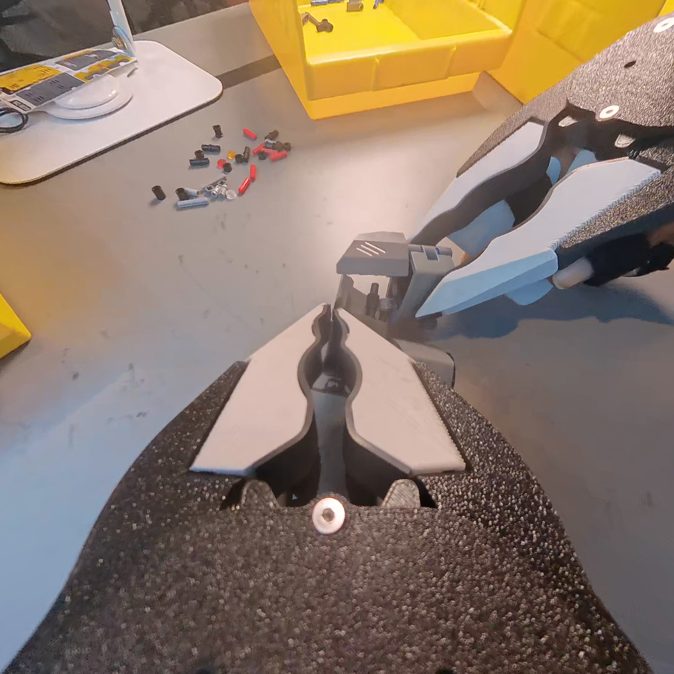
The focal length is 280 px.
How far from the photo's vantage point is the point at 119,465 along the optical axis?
0.150 meters

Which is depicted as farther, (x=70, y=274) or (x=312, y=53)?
(x=312, y=53)

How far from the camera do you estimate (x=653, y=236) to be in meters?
0.119

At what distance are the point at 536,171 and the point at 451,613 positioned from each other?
0.590ft

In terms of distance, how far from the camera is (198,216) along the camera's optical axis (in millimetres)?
227

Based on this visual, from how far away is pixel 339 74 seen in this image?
240 mm

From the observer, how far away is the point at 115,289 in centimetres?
19.6

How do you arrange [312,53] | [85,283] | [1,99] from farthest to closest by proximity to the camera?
[312,53] > [1,99] > [85,283]

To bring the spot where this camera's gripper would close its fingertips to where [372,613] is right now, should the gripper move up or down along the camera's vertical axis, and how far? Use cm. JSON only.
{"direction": "down", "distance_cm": 5.5}

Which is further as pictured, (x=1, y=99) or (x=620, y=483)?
(x=1, y=99)

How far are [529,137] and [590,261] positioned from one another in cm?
7.1

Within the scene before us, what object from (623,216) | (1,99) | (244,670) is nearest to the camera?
(244,670)

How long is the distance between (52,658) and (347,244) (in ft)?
0.715

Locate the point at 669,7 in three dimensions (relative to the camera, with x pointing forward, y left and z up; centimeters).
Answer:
(24.5, -28.8, 28.6)

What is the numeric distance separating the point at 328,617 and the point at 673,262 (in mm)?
325

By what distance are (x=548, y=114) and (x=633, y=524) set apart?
209mm

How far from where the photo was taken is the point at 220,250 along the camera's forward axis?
0.213 meters

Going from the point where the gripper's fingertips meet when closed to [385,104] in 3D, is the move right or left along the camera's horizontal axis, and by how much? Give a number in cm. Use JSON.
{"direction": "right", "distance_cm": 5.0}

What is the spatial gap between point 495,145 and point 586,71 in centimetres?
4.3

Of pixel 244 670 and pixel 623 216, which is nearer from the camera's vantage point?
pixel 244 670

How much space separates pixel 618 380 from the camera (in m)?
0.175

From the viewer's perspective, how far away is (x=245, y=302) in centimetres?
19.4

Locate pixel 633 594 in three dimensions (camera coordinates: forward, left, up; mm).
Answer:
(130, -137, -119)

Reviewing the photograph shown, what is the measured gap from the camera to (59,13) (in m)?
1.828

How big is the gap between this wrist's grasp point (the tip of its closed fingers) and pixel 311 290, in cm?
5.3

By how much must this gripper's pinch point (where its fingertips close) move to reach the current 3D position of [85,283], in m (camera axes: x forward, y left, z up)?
(0.045, 0.176, 0.023)

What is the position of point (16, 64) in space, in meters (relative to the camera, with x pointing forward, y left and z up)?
(1.256, 1.423, 1.211)
